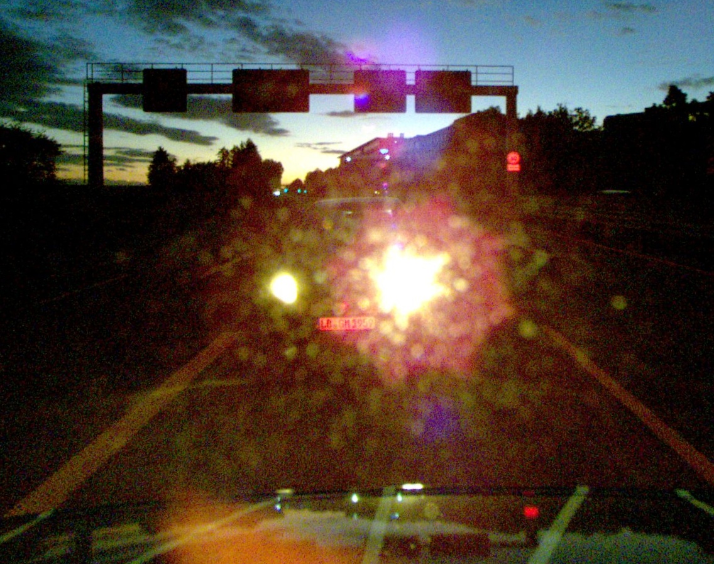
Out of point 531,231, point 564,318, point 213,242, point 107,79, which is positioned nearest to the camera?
point 564,318

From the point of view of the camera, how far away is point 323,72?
2813cm

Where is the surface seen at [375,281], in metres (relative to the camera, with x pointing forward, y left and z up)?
(5.35, -0.17, 0.01)

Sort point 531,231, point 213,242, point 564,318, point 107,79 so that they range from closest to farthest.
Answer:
point 564,318
point 531,231
point 213,242
point 107,79

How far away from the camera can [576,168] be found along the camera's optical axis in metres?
54.0

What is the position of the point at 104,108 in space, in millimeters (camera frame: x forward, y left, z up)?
(29242, 12971, 8885)

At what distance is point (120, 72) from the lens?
28409 mm

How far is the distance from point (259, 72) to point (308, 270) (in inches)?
1005

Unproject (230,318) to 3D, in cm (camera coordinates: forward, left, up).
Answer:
(826, 176, -49)

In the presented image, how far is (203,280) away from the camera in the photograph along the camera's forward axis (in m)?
11.9

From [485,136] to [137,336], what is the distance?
219 feet

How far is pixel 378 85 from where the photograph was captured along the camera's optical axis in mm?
28246

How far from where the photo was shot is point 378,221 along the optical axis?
21.2 ft

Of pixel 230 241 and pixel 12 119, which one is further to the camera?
pixel 12 119

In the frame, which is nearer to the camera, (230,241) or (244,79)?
(230,241)

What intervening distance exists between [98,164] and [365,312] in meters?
28.0

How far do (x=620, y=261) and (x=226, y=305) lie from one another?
313 inches

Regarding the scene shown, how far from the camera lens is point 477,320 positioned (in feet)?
24.1

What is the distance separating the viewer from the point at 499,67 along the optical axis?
28.0 metres

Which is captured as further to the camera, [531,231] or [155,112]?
[155,112]

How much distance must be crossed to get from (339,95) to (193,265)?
1756 cm

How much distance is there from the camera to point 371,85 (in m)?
28.3

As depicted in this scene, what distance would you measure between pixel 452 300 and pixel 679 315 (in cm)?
306
